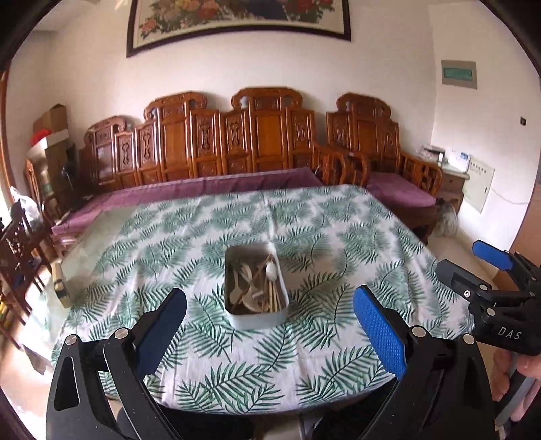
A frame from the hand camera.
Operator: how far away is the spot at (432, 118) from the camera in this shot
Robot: 1.417 meters
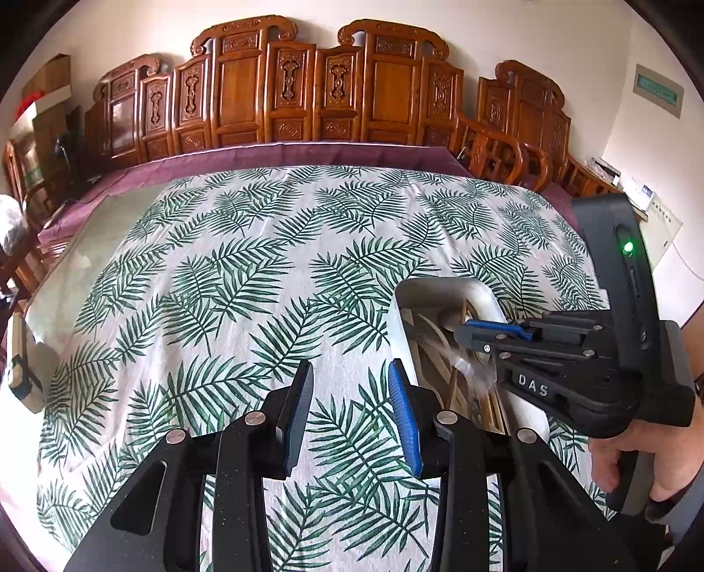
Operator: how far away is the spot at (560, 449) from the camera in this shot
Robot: 0.208 meters
